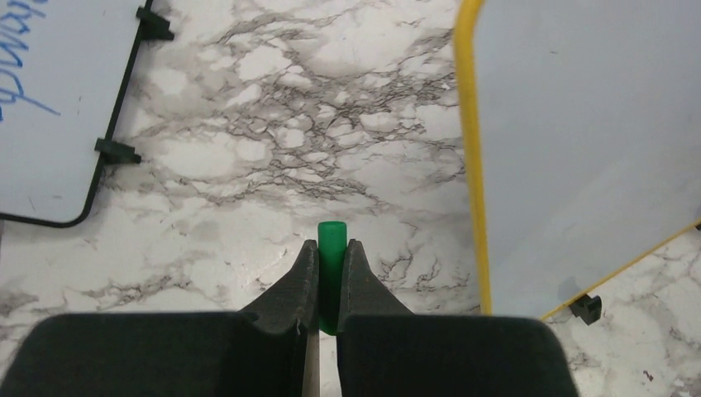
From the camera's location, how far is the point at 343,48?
15.61 inches

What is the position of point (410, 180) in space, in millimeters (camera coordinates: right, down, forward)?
(56, -22, 358)

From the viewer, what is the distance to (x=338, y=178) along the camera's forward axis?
1.177 ft

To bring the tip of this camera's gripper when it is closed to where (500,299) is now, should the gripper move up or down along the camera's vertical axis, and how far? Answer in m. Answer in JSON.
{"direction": "down", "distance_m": 0.049}

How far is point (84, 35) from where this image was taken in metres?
0.33

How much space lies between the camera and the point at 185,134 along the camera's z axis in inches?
14.62

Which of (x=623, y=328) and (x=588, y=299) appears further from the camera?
(x=623, y=328)

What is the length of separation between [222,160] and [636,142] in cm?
33.8

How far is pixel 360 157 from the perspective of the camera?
36.4 centimetres

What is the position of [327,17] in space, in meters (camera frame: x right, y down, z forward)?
(-0.030, -0.212, 0.407)

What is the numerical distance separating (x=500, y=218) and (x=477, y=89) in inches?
3.19

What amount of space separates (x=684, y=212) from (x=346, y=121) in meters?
0.31

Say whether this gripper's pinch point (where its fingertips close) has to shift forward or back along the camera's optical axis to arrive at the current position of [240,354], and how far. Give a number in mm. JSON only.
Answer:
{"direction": "back", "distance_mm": 114}

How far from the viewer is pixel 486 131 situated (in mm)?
154

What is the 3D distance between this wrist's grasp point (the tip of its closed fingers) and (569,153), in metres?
0.13

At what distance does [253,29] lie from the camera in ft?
1.32

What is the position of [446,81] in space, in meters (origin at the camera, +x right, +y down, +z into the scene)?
(0.100, -0.131, 0.386)

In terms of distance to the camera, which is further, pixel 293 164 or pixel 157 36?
pixel 157 36

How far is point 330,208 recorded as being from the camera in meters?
0.35

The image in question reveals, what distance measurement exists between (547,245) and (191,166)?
0.33 m

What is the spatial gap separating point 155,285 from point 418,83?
0.33 m

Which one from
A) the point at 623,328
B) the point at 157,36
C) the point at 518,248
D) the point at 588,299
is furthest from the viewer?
the point at 157,36

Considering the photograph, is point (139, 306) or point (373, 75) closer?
point (139, 306)

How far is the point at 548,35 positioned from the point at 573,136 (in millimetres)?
62

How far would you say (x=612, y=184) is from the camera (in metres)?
0.22

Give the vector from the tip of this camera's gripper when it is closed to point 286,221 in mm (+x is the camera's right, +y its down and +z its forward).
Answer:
(-58, -1, 199)

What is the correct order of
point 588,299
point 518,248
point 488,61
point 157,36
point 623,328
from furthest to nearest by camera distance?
point 157,36 > point 623,328 > point 588,299 > point 518,248 > point 488,61
